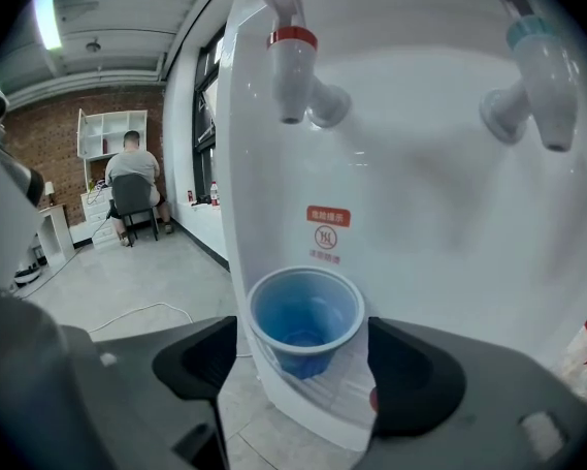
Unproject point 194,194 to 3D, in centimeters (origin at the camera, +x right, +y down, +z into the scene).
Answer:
(-128.9, -53.2, 182.6)

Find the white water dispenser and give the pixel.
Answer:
[422, 216]

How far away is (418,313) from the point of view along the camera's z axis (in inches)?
3.13

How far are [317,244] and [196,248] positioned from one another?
1609 mm

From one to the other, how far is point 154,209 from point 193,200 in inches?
24.32

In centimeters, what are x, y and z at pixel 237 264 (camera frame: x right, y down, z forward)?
(-5.2, 2.8, 14.1)

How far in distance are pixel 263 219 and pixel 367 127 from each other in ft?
0.330

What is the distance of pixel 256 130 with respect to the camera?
110 mm

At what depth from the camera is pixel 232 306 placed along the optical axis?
0.757 m

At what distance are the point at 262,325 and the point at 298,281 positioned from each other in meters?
0.045

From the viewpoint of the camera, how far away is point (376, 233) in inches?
3.44

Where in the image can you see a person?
[133,162]

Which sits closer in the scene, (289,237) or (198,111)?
(289,237)

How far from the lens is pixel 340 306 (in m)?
0.106

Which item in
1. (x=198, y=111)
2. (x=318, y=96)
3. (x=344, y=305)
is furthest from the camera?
(x=198, y=111)

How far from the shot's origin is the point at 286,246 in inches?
5.23

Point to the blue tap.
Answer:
(546, 82)

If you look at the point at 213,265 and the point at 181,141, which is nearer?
the point at 213,265

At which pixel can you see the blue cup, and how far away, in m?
[305,317], 0.115 m

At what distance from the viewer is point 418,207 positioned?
0.228 ft

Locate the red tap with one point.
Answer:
(290, 66)

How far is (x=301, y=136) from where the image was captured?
0.102 m
